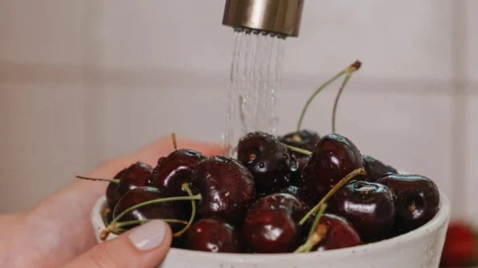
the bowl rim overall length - 13.1 centimeters
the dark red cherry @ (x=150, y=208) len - 2.8 centimeters
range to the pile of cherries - 48.7 centimeters
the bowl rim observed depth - 46.9 centimeters
